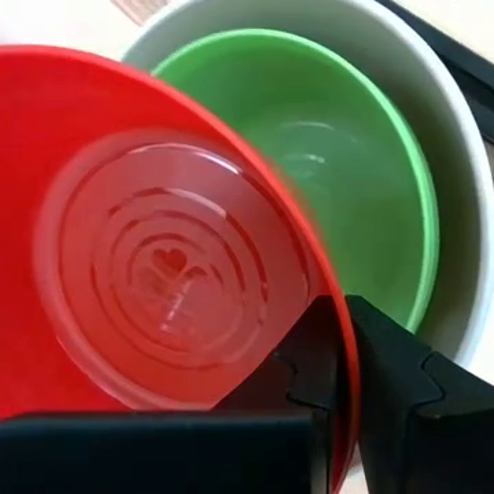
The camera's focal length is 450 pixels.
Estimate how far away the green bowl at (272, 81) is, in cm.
12.9
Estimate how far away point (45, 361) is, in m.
0.138
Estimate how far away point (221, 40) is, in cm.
13.2
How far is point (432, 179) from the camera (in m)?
0.114
